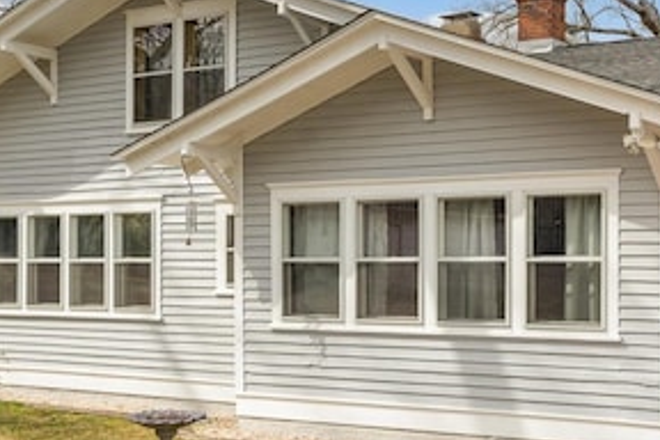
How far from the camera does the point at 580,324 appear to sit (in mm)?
9025

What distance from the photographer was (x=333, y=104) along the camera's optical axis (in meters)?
10.6

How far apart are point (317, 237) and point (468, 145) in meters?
2.04

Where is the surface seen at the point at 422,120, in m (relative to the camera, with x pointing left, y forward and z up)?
(-0.91, 9.97, 0.97)

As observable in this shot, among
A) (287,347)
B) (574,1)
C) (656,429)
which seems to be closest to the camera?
(656,429)

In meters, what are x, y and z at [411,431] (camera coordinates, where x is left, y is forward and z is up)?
(-0.80, 10.03, -2.09)

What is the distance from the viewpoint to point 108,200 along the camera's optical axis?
13.8m

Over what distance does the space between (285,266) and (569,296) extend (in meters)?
3.23

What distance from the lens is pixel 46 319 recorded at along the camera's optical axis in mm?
14307

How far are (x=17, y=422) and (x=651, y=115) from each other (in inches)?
322

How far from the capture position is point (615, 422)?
874cm

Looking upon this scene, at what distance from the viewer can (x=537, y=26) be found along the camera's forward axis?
14.3 metres

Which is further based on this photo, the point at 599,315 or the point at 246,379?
the point at 246,379

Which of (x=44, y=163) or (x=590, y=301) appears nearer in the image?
(x=590, y=301)

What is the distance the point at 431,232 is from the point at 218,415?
417 cm

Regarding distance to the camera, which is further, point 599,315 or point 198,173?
point 198,173

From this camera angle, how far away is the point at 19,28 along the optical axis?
13.7 meters

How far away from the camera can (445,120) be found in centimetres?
981

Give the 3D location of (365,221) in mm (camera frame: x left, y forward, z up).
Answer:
(-369, 10449, -14)

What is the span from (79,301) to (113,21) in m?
3.70

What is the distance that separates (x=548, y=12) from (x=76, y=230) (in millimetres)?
7064

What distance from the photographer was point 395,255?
1022 centimetres

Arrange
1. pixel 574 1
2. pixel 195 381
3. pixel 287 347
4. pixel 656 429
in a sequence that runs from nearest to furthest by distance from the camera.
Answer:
pixel 656 429
pixel 287 347
pixel 195 381
pixel 574 1
